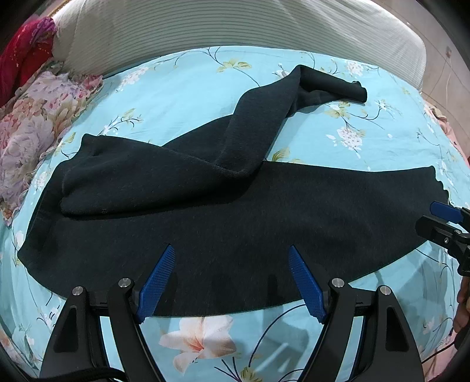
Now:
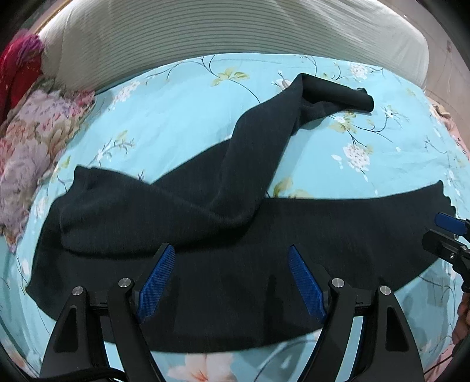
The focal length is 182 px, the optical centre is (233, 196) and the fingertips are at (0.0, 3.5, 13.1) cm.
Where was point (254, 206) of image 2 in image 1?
[255, 164]
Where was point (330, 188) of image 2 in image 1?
[325, 160]
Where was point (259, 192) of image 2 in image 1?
[260, 153]
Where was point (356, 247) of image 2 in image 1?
[351, 215]
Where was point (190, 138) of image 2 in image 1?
[194, 115]
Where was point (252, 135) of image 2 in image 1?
[253, 110]
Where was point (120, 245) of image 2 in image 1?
[124, 200]
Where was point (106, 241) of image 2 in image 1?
[109, 197]
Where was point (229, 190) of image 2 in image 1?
[232, 149]
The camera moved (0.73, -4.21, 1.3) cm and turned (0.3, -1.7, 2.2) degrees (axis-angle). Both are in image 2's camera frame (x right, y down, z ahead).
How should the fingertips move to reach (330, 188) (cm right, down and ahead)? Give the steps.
Match in image 1: (325, 160)
Lens distortion: too large to triangulate
Depth ≈ 22.1 cm
Right of the camera ≈ 13.3 cm
Down from the camera ≈ -1.0 cm
Offset = (right, down, depth) - fingertips = (13.3, -1.0, 22.1) - (0.0, 3.5, 13.1) = (13.3, -4.5, 9.0) cm
If I closed now, would that point be between the fingertips? no
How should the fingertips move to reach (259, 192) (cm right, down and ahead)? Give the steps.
Match in image 1: (260, 153)
Lens distortion: small
Without the rotation = (260, 153) rotated by (-0.3, 1.7, -2.2) degrees = (264, 153)
Disparity in y = 153 - 192 = -39 px
Pixels from centre = 153 - 196 = -43 px
Depth = (focal length * move down - pixels from centre * move ahead) / disparity = (182 * (-4.21) - (-43) * 1.3) / (-39) = (-766.22 - (-55.9)) / (-39) = -710.32 / (-39) = 18.2 cm
Right of the camera = (x - centre x) * depth / focal length = (259 - 233) * 18.2 / 182 = 2.6 cm
Down from the camera = (y - centre y) * depth / focal length = (192 - 196) * 18.2 / 182 = -0.4 cm
Offset = (right, down, depth) - fingertips = (2.6, -0.4, 18.2) - (0.0, 3.5, 13.1) = (2.6, -3.9, 5.1) cm
If I closed now, would that point be between the fingertips? no
